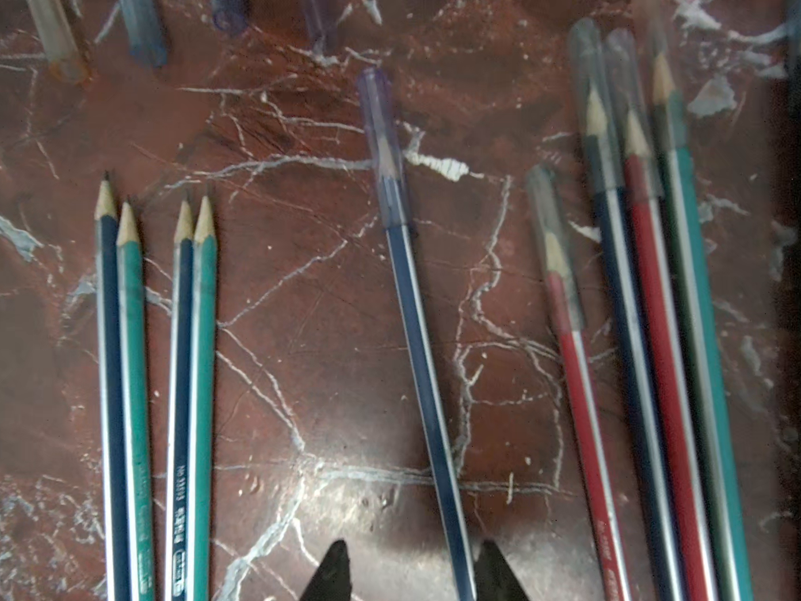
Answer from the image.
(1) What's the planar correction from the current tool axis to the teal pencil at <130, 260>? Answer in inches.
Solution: left by 3.9, up by 2.0
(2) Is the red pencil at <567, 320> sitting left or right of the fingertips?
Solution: right
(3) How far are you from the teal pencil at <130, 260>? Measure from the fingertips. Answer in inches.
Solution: 5.2
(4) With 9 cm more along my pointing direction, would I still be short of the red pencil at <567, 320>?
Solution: No.
